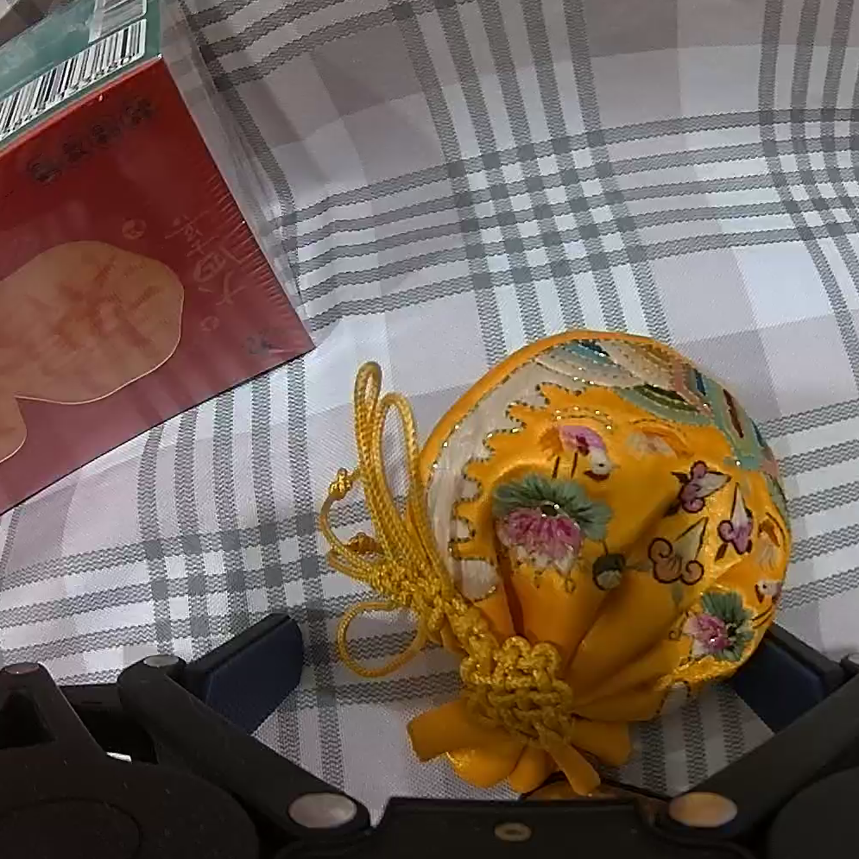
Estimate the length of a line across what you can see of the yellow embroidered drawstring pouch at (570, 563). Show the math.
True size: about 7.9 cm
Opposite edges: (376, 593), (788, 530)
Size in pixels = sqrt((788 - 376)^2 + (593 - 530)^2) = 417 px
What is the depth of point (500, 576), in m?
0.105
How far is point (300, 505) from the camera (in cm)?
14.8
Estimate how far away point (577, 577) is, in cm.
9.9
